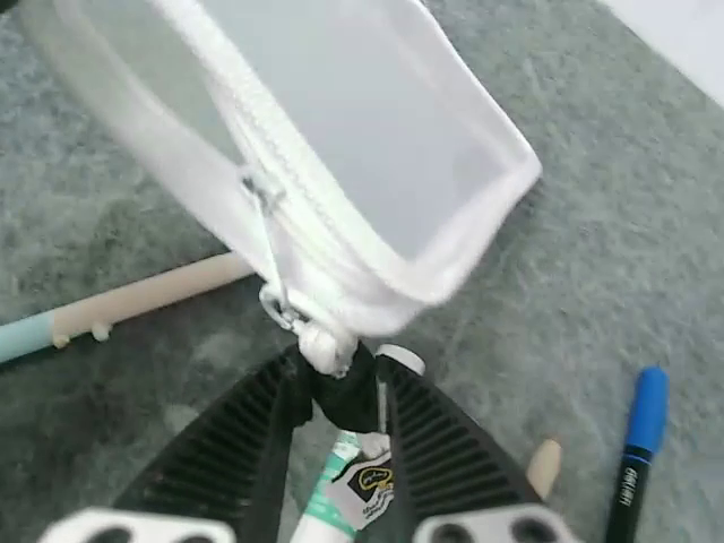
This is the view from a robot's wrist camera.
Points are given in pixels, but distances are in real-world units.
The distance from point (215, 362) to point (576, 427) is 15.4 cm.
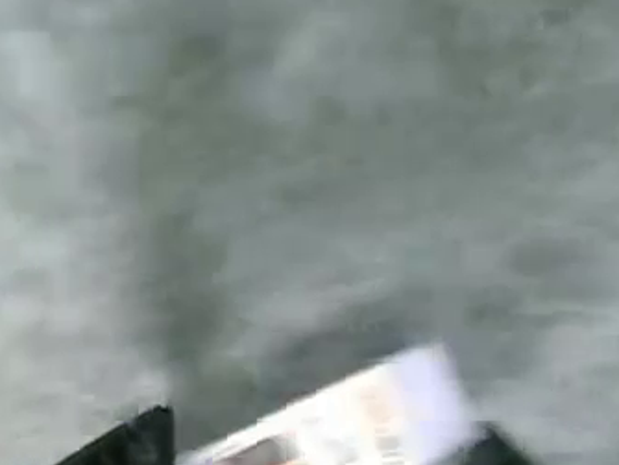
The distance from point (279, 285) to point (355, 72) is 3.3 cm.
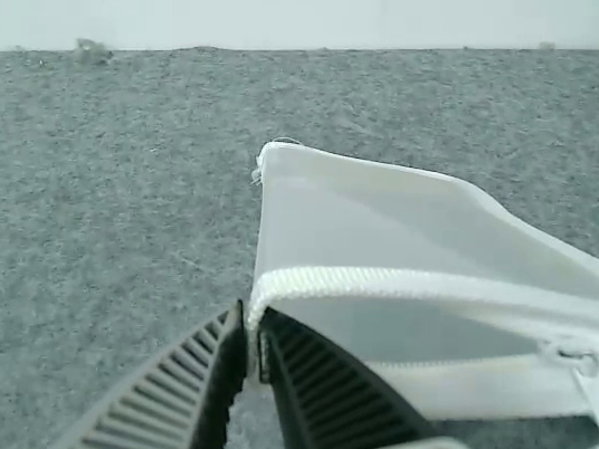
The distance from point (551, 191) to point (238, 364) is 27.0 cm.
